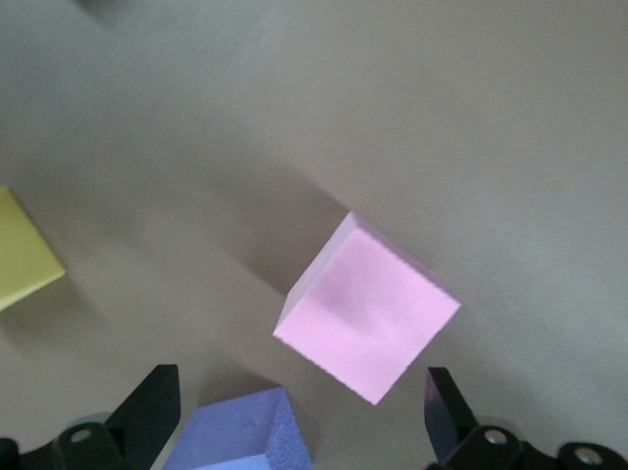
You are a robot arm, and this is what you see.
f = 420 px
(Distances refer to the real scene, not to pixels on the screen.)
As the crow flies, point (475, 328) to point (367, 441) is 10.1 cm.
From the camera's viewpoint, the farther of point (475, 328) and point (494, 457) is point (475, 328).
Comparing point (52, 378) and point (434, 229), the smaller distance from the camera belongs to point (434, 229).
The distance between the lens and point (488, 415) is 25.6 cm.
